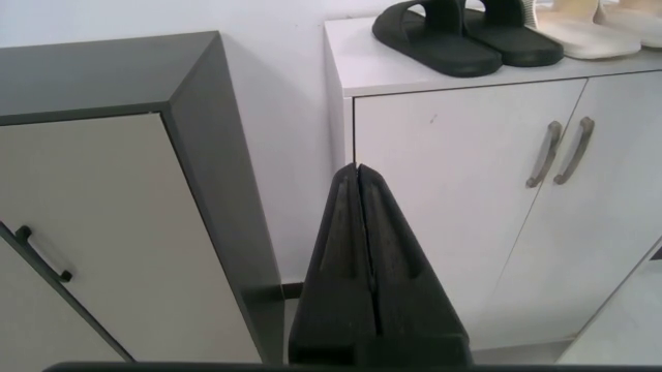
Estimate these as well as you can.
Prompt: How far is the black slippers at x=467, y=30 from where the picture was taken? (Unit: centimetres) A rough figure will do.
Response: ~38 centimetres.

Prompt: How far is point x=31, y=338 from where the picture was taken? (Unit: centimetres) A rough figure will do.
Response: ~58 centimetres.

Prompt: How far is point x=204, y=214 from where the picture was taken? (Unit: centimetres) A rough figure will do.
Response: ~40 centimetres.

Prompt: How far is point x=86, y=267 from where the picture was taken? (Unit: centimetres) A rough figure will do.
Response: ~46 centimetres.

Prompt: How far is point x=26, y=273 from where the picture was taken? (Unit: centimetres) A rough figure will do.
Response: ~46 centimetres.

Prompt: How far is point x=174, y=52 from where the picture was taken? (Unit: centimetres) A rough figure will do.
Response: ~44 centimetres.

